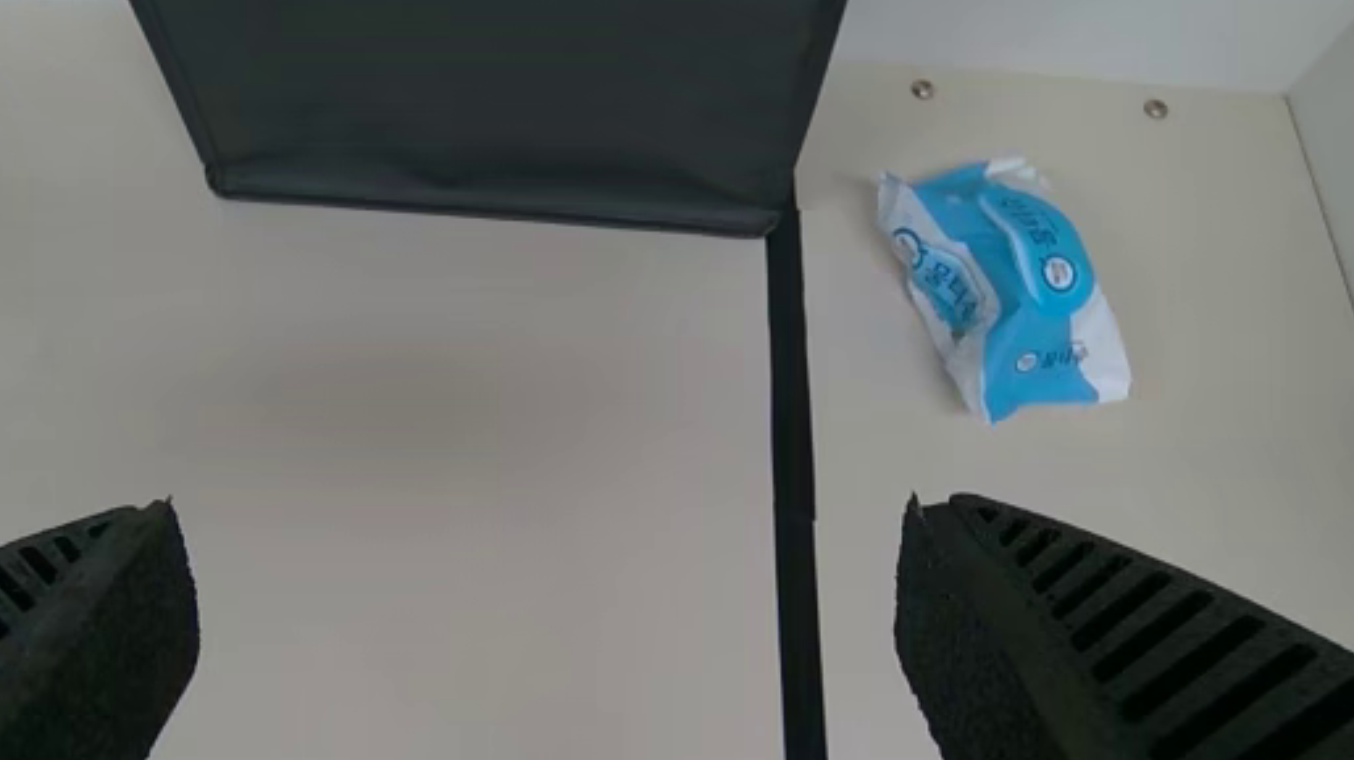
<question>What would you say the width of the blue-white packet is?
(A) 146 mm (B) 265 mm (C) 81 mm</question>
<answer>C</answer>
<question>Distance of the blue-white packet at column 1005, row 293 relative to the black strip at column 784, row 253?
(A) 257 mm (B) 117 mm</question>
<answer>B</answer>
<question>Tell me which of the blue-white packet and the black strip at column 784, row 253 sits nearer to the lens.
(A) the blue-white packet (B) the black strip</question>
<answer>A</answer>
